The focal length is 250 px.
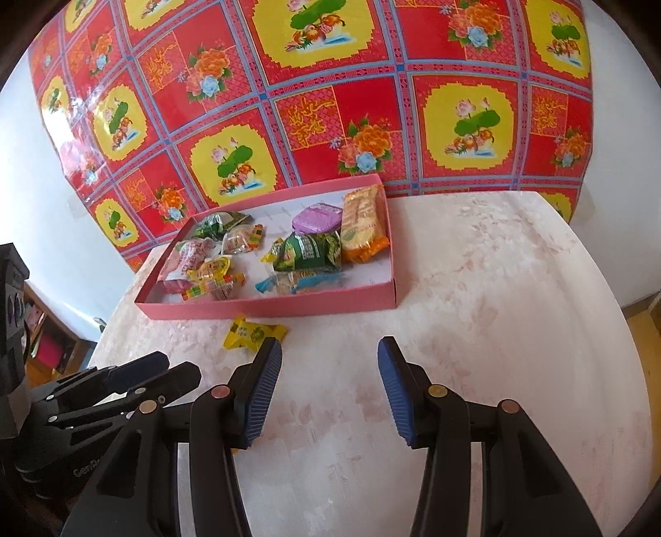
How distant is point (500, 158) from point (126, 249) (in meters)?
0.659

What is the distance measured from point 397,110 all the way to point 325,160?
0.102 metres

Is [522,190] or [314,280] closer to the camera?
[314,280]

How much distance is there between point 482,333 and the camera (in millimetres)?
154

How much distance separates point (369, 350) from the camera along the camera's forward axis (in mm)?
171

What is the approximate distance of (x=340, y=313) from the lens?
0.198 m

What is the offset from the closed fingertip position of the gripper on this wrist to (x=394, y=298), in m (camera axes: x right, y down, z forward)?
(0.045, -0.021, 0.049)

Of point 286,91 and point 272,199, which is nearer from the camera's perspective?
point 286,91

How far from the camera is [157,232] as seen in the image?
367 millimetres

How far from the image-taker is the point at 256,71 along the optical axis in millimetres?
195

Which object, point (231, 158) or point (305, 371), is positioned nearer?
point (305, 371)

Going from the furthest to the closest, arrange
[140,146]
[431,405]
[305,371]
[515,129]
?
[140,146]
[515,129]
[305,371]
[431,405]

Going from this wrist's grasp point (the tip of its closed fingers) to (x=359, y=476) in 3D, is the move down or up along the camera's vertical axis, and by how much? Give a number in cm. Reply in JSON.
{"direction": "down", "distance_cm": 7.9}

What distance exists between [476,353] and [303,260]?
14.7 centimetres

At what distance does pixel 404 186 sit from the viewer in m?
0.291

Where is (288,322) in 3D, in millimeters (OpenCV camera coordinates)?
(-35, 37, 203)

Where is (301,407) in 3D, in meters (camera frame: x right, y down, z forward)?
(-0.020, 0.087, 0.152)

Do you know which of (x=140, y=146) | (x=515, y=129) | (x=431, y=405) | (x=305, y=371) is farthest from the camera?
(x=140, y=146)

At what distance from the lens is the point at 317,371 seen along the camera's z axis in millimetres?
168

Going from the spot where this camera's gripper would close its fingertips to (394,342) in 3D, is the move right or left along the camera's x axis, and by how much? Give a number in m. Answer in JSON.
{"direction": "right", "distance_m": 0.027}

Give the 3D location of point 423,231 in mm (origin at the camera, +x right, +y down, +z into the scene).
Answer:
(92, -46, 241)

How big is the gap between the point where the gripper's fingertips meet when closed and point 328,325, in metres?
0.064

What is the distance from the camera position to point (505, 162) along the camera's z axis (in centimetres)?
23.9

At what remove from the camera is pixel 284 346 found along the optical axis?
0.189 metres

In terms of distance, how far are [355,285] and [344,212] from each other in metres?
0.083

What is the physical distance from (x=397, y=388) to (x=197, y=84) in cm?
33.6

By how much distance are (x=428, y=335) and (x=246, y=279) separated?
7.18 inches
